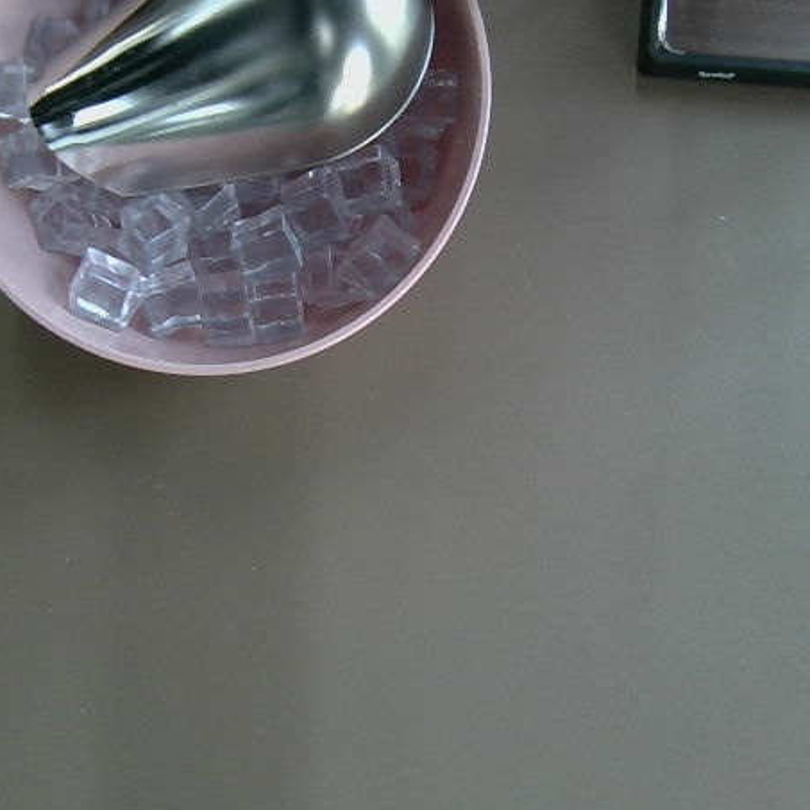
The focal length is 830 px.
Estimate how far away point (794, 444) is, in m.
0.389
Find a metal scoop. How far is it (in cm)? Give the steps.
Location: (201, 84)
Opposite edges: (31, 90), (415, 90)
Size in pixels = 415 - 31 = 384 px
Actual size ≈ 15.0 cm
Depth = focal length · actual size / size in pixels = 830 · 15.0 / 384 = 32.4 cm
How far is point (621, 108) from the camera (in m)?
0.395
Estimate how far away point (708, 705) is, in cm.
38.5
